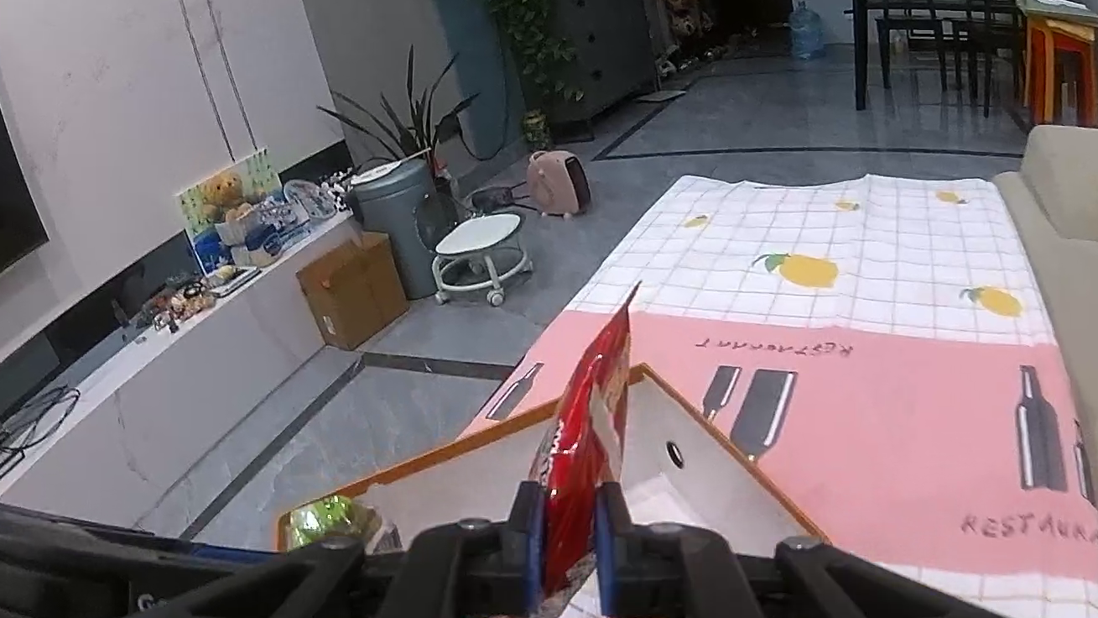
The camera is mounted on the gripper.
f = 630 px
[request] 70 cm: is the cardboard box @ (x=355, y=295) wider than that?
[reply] nope
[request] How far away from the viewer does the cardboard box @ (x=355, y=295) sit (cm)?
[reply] Looks like 171.8 cm.
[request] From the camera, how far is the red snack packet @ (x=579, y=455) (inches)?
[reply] The red snack packet @ (x=579, y=455) sits about 5.4 in away.
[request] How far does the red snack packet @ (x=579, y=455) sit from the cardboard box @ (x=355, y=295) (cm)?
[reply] I'd say 170.6 cm.
